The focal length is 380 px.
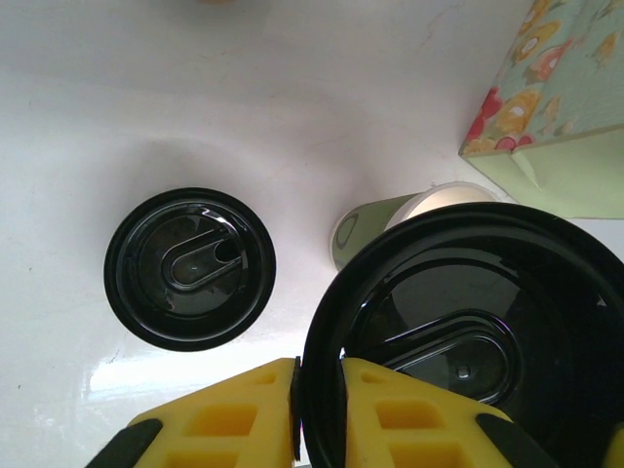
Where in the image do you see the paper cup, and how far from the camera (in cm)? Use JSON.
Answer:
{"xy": [366, 229], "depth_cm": 22.3}

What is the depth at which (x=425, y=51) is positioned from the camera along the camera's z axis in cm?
30.9

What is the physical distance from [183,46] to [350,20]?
0.408 ft

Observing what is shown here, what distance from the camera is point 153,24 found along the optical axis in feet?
0.796

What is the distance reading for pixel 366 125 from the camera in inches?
11.69

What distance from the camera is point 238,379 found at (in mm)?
78

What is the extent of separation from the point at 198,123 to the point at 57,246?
11.7 centimetres

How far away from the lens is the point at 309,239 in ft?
0.946

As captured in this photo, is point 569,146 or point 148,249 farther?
point 569,146

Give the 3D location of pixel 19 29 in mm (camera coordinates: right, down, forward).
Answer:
(-170, -118, 220)

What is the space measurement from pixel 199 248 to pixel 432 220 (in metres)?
0.160

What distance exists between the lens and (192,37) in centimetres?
25.1

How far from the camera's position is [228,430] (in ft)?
0.229

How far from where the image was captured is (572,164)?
258mm

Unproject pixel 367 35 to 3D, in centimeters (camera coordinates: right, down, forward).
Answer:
(4.2, -15.1, 29.2)

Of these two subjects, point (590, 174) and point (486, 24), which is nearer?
point (590, 174)

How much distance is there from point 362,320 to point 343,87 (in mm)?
224

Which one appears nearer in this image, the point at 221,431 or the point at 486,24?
the point at 221,431
